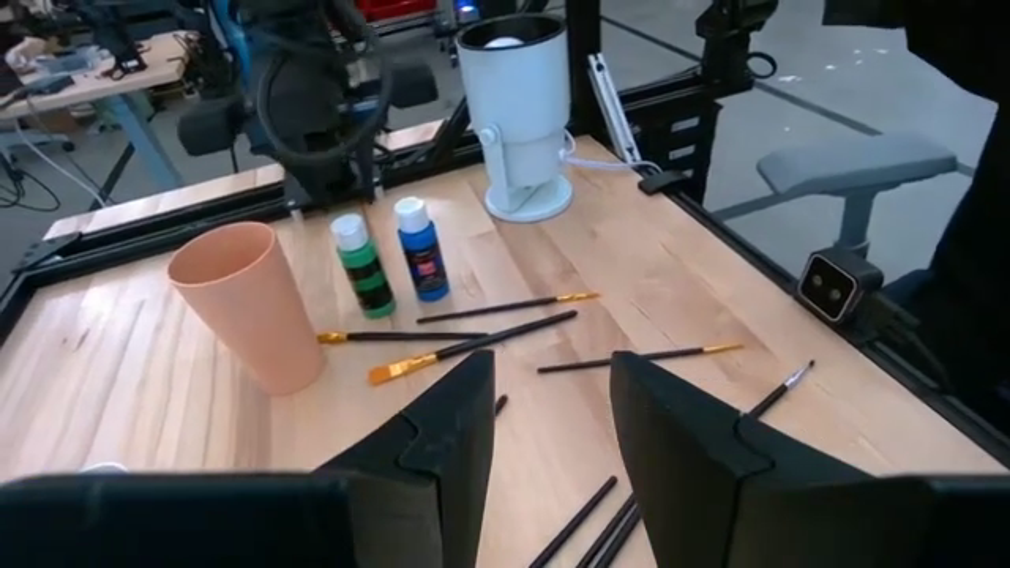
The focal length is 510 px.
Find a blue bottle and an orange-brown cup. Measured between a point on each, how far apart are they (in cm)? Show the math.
Blue bottle: pixel (418, 239), depth ≈ 45.4 cm
Orange-brown cup: pixel (275, 333), depth ≈ 39.1 cm
Gap across the image ≈ 12.7 cm
Depth gap = 45.4 - 39.1 = 6.3 cm
Distance = √(gap across the image² + depth gap²) = √(12.7² + 6.3²) = 14.2 cm
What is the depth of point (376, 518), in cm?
4.2
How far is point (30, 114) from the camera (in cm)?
154.4
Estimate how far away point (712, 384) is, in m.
0.384
